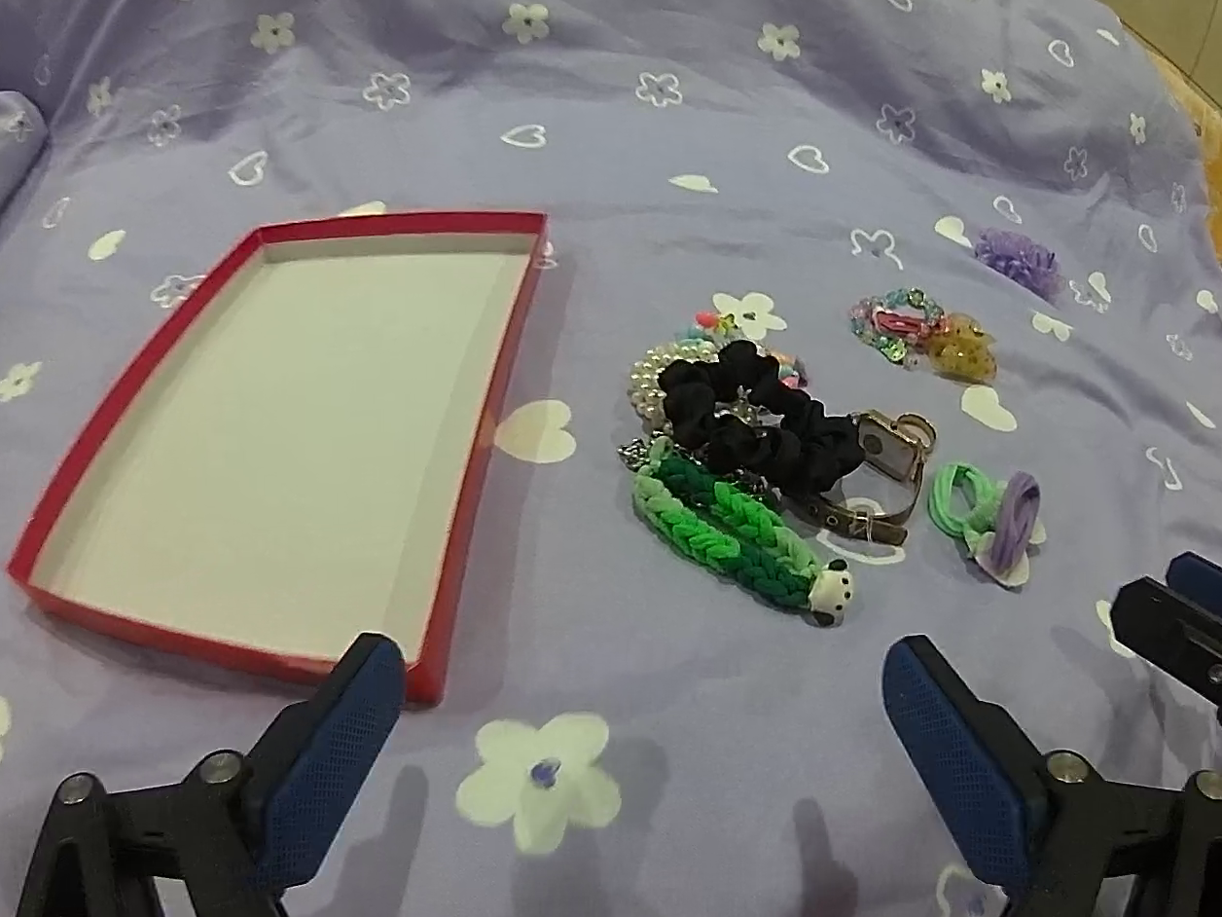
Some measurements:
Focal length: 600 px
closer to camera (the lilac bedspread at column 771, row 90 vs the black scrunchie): the black scrunchie
